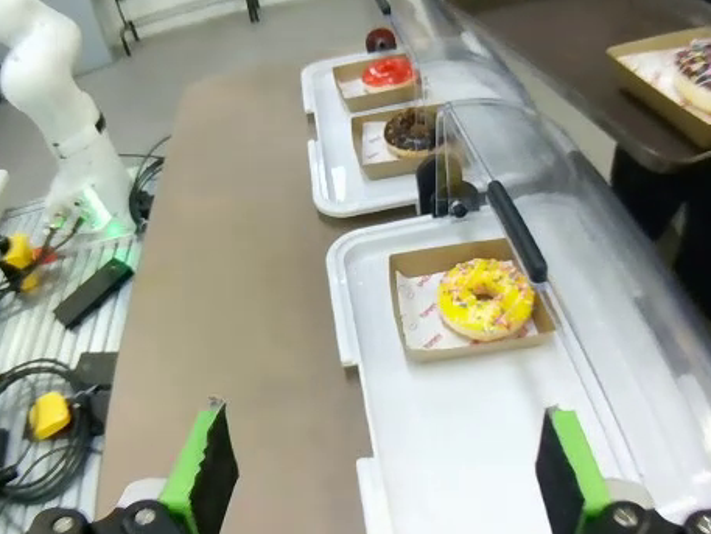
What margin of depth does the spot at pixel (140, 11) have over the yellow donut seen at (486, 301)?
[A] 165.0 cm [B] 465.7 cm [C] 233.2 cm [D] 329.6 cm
[D]
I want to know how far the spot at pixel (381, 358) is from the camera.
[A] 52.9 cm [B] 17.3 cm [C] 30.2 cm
[A]
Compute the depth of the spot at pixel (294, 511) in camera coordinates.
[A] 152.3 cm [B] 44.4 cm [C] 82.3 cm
[B]
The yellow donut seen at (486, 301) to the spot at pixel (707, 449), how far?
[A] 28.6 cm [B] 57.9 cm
[A]
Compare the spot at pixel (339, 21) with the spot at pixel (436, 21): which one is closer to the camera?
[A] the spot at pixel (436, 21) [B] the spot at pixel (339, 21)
[A]
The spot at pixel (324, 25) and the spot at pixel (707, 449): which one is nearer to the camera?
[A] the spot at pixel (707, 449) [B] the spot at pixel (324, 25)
[A]
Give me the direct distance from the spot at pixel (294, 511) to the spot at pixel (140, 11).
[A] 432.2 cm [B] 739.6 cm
[A]
